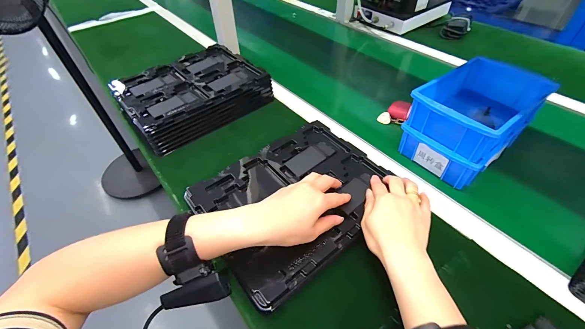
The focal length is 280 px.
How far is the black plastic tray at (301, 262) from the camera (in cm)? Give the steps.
Edge pixels: (235, 277), (390, 171)
Physical span ≈ 28.5 cm
Span in pixels = √((390 − 235)² + (277 − 171)²) = 188 px
Distance = focal length × physical span ÷ span in pixels = 280 × 28.5 ÷ 188 = 42.4 cm
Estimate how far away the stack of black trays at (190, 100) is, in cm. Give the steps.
Edge pixels: (141, 133), (266, 71)
Physical span ≈ 30.3 cm
Span in pixels = √((266 − 141)² + (133 − 71)²) = 140 px
Distance = focal length × physical span ÷ span in pixels = 280 × 30.3 ÷ 140 = 60.6 cm
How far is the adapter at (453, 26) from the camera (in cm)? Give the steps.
Edge pixels: (441, 28), (470, 28)
Physical span ≈ 9.1 cm
Span in pixels = 470 − 441 = 29 px
Distance = focal length × physical span ÷ span in pixels = 280 × 9.1 ÷ 29 = 87.9 cm
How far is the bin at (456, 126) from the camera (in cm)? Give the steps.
Edge pixels: (412, 90), (508, 145)
Physical span ≈ 18.3 cm
Span in pixels = √((508 − 412)² + (145 − 90)²) = 111 px
Distance = focal length × physical span ÷ span in pixels = 280 × 18.3 ÷ 111 = 46.2 cm
